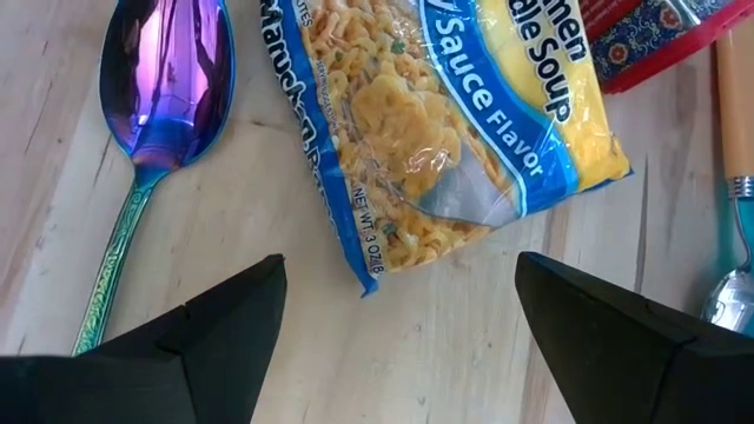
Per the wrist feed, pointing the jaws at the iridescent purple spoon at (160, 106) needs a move up.
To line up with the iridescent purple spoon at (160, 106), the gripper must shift left.
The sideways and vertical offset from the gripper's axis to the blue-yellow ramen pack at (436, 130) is 0.008 metres right and 0.037 metres up.
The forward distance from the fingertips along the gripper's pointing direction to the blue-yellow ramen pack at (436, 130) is 0.023 metres.
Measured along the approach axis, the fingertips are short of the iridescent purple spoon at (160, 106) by 0.025 metres.
